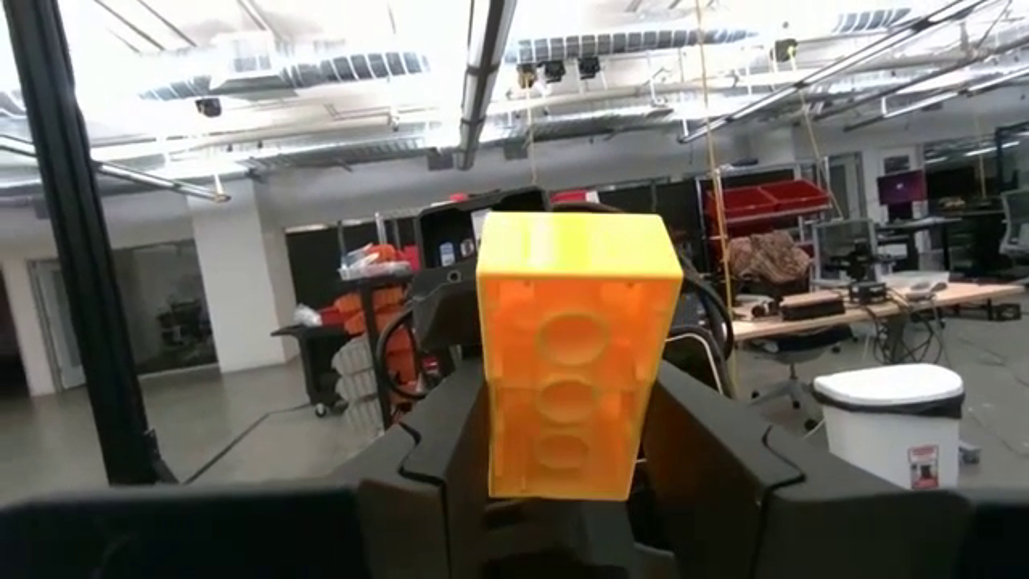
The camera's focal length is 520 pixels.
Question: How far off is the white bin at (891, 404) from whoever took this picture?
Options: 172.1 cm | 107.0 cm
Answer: 172.1 cm

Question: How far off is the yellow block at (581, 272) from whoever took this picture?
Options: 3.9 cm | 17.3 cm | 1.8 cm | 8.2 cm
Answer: 8.2 cm

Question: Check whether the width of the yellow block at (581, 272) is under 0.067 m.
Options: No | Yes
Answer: Yes

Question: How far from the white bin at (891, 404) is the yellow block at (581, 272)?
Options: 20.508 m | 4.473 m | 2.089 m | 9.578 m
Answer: 2.089 m

